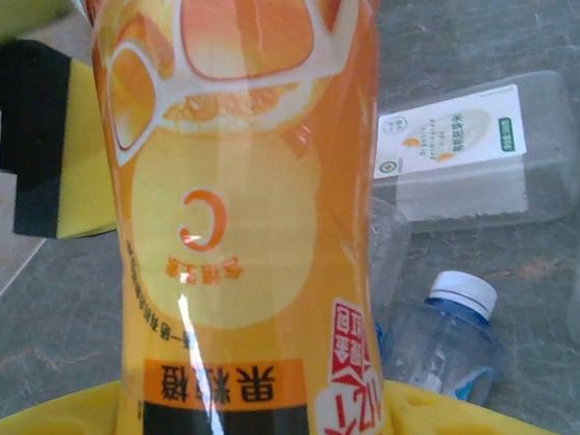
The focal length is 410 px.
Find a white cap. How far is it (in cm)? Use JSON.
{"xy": [463, 288], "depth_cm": 21.2}
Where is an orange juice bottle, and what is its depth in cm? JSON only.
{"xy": [237, 103], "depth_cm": 5.9}
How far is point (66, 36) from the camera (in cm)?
59.6
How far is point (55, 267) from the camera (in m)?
0.51
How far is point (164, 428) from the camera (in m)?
0.05
